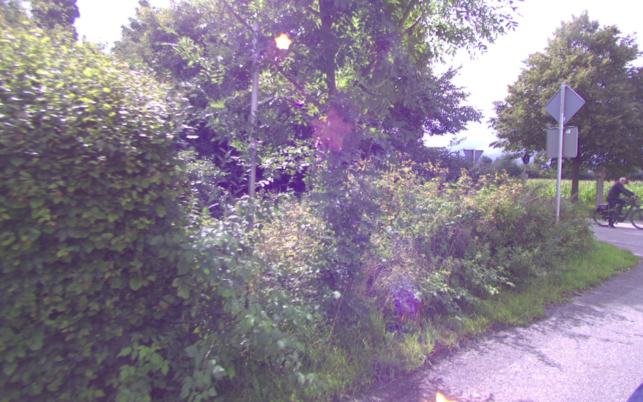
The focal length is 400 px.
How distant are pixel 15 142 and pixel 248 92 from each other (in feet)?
27.7

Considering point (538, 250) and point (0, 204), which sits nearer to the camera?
point (0, 204)

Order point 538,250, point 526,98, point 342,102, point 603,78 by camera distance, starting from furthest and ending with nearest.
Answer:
point 526,98, point 603,78, point 538,250, point 342,102

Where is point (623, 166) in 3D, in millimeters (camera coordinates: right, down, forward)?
(16835, -1842, 21567)

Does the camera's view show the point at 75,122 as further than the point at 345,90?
No

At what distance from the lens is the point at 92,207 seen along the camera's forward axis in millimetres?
2356

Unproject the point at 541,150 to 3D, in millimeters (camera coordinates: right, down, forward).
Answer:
(14123, -3123, 24948)

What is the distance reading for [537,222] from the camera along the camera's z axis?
23.1 ft

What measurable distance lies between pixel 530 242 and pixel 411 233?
2984 mm

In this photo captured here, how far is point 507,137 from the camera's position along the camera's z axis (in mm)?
24596

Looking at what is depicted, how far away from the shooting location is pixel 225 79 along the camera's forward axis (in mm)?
4260

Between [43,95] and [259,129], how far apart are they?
5.44ft

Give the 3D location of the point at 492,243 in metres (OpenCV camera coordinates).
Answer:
(2.53, 0.61, 5.84)

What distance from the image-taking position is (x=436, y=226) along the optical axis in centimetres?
498

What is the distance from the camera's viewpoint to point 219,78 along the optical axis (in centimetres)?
420

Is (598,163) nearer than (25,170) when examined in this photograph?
No

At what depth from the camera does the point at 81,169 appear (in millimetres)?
2278

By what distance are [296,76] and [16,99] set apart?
6.09ft

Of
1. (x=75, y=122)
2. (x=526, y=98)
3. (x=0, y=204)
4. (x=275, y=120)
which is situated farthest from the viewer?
(x=526, y=98)

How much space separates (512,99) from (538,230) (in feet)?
57.1

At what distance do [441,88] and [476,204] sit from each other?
2.17 meters

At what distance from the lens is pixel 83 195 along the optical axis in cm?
234

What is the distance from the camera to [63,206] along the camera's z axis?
7.53 ft
